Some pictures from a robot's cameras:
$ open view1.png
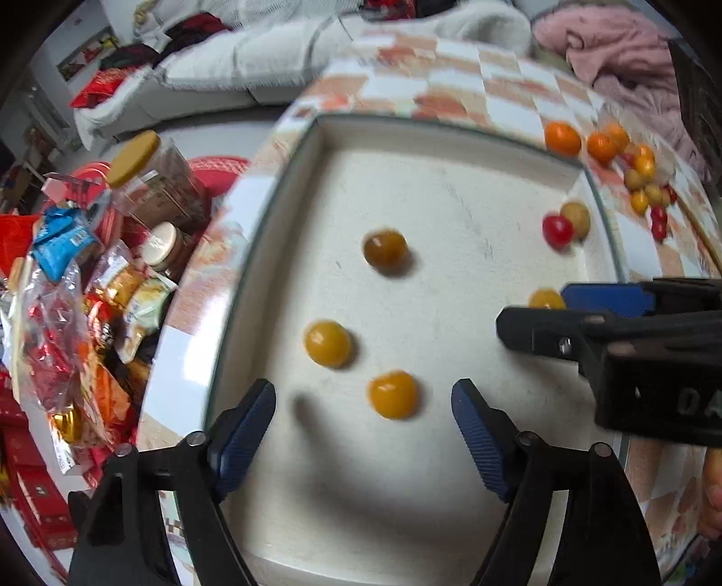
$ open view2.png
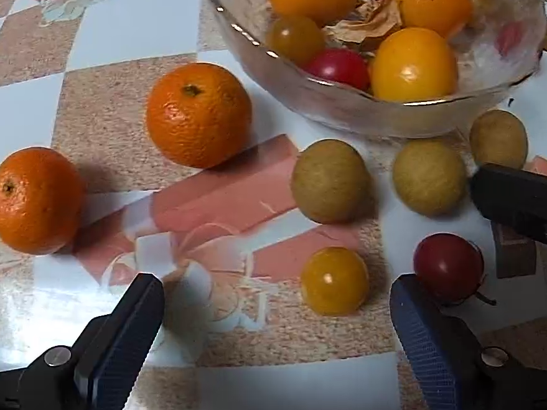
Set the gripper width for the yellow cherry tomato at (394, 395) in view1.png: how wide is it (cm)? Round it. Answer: 2 cm
